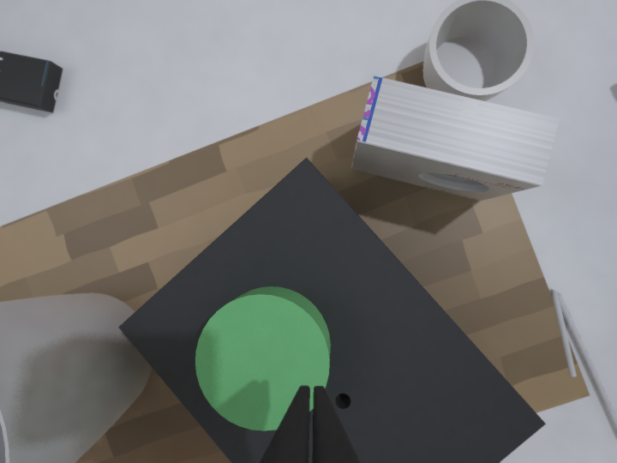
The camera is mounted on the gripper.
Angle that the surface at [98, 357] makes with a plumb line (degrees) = 3
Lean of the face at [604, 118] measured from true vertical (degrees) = 90
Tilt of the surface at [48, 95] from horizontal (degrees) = 90
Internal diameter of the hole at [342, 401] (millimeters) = 7
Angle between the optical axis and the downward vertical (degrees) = 4
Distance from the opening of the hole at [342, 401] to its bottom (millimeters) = 10
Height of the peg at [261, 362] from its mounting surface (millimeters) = 24
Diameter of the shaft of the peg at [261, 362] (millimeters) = 51
